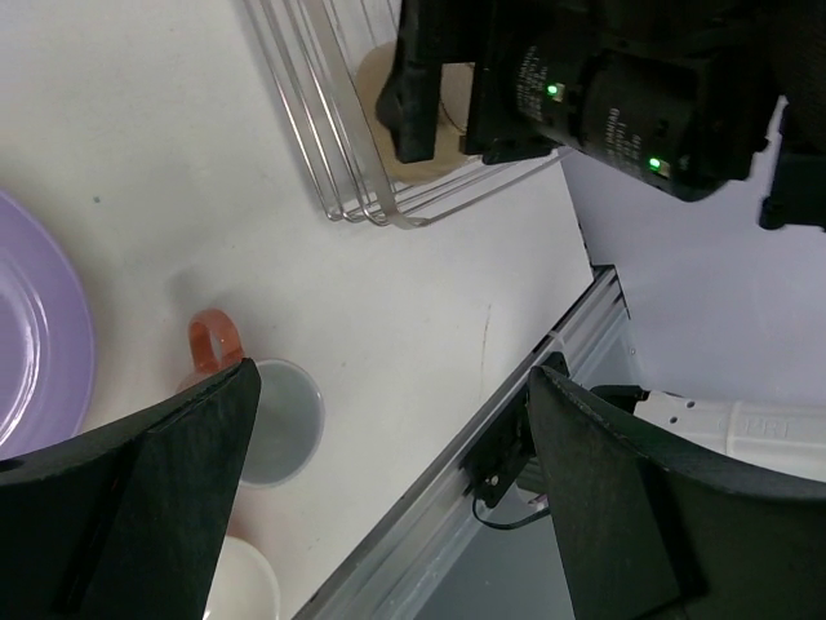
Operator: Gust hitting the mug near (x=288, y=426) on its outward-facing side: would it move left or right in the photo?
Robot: right
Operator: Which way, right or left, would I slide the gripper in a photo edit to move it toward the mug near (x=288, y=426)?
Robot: left
